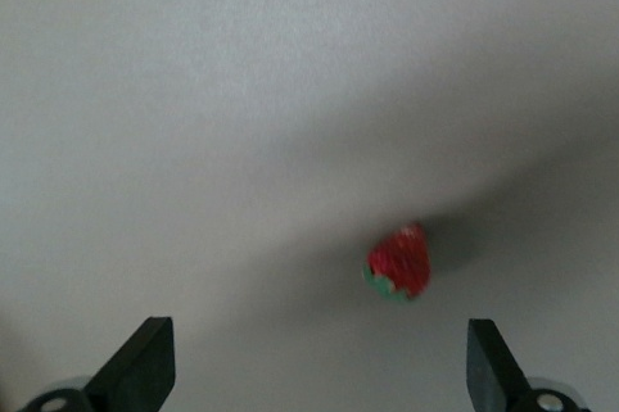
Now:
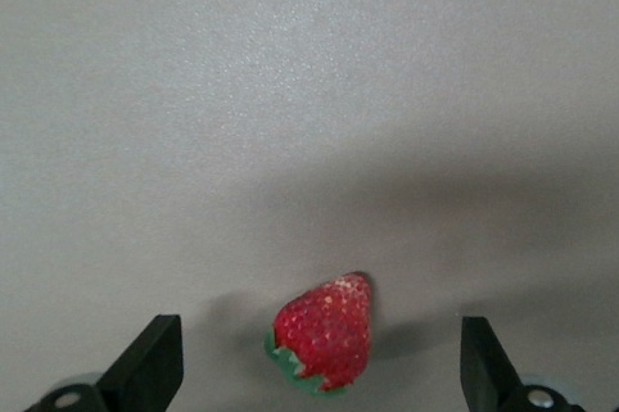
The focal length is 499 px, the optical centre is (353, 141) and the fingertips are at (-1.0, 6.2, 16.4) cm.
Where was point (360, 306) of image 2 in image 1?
[421, 245]
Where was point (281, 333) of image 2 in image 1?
[374, 267]
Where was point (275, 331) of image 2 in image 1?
[370, 267]
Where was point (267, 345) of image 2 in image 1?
[367, 276]
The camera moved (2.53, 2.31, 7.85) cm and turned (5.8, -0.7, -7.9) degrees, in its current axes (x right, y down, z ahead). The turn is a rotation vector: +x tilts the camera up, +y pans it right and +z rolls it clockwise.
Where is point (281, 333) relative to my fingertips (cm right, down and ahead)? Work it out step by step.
Match in image 1: (374, 267)
Lens distortion: small
With the camera's turn undone = (374, 267) rotated by (-5.8, 0.7, 7.9) degrees = (359, 324)
Shift in x = 359 − 281 = 78 px
Pixels from centre = 359 − 353 = 6 px
Depth = (focal length × move right − pixels from centre × move ahead) / shift = (499 × 2.53 − 6 × 7.85) / 78 = (1262.47 − 47.1) / 78 = 1215.37 / 78 = 15.6 cm
Right of the camera = (x − centre x) × depth / focal length = (281 − 353) × 15.6 / 499 = -2.3 cm
Down from the camera = (y − centre y) × depth / focal length = (333 − 141) × 15.6 / 499 = 6.0 cm
Offset = (right, down, depth) − fingertips = (-2.3, 6.0, 15.6) − (-1.0, 6.2, 16.4) = (-1.3, -0.2, -0.8) cm
Is that point where the fingertips would close? yes
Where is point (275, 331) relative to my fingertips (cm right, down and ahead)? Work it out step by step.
Match in image 1: (370, 267)
Lens distortion: small
With the camera's turn undone = (370, 267) rotated by (-5.8, 0.7, 7.9) degrees = (355, 324)
Shift in x = 355 − 275 = 80 px
Pixels from centre = 355 − 353 = 2 px
Depth = (focal length × move right − pixels from centre × move ahead) / shift = (499 × 2.53 − 2 × 7.85) / 80 = (1262.47 − 15.7) / 80 = 1246.77 / 80 = 15.6 cm
Right of the camera = (x − centre x) × depth / focal length = (275 − 353) × 15.6 / 499 = -2.4 cm
Down from the camera = (y − centre y) × depth / focal length = (331 − 141) × 15.6 / 499 = 5.9 cm
Offset = (right, down, depth) − fingertips = (-2.4, 5.9, 15.6) − (-1.0, 6.2, 16.4) = (-1.4, -0.3, -0.8) cm
Is that point where the fingertips would close? yes
